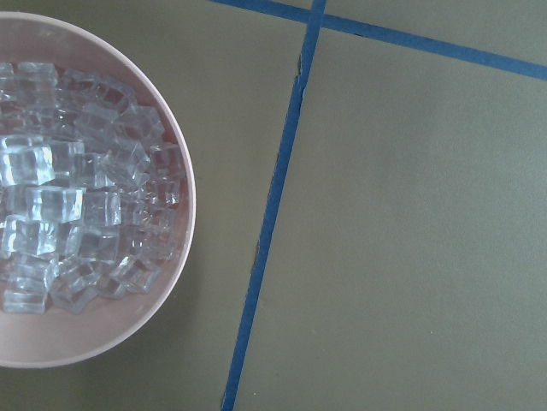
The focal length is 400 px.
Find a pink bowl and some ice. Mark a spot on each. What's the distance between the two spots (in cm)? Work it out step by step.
Pink bowl: at (54, 338), depth ≈ 26.0 cm
Ice: at (57, 205), depth ≈ 26.1 cm
Difference in the image plane ≈ 8.8 cm
Depth difference = 26.1 − 26.0 = 0.1 cm
Straight-line distance = √(difference in the image plane² + depth difference²) = √(8.8² + 0.1²) = 8.8 cm
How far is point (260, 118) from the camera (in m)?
0.312
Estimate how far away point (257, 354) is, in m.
0.335
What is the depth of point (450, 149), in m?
0.315
